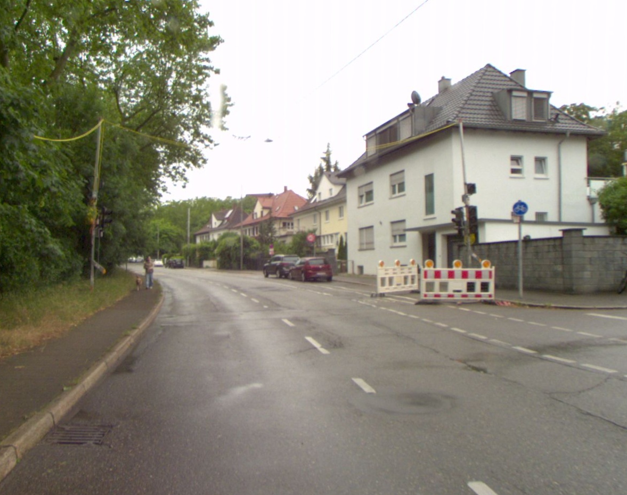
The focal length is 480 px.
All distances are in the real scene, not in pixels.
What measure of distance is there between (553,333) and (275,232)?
5134cm

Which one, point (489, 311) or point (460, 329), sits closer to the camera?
point (460, 329)

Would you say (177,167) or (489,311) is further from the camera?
(177,167)

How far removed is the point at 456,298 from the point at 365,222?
64.3 feet

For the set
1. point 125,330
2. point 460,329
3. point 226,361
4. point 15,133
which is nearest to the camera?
point 15,133

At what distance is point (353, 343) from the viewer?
9287mm

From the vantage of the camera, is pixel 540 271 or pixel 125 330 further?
pixel 540 271

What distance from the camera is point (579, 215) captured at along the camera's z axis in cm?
2772

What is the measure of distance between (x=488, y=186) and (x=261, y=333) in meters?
19.0

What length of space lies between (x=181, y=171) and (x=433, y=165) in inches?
523

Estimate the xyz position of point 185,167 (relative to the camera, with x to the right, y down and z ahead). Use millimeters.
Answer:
(-6959, -4213, 25133)

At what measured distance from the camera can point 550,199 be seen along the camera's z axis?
88.7 ft

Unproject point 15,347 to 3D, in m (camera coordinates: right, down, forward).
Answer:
(-4.72, 1.58, 7.00)

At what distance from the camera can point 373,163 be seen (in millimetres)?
33046

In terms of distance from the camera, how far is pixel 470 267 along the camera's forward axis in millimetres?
17691

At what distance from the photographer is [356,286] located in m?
24.7

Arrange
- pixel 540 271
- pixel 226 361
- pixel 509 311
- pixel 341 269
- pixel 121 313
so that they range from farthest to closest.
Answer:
pixel 341 269
pixel 540 271
pixel 509 311
pixel 121 313
pixel 226 361

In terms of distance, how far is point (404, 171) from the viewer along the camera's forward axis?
29.7 meters

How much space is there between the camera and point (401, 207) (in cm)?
2972

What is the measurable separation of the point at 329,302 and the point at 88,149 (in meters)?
10.4

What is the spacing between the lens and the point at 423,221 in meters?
27.7

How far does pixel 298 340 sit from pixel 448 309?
6.51m

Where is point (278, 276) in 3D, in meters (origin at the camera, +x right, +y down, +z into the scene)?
(-2.67, 2.03, 33.78)
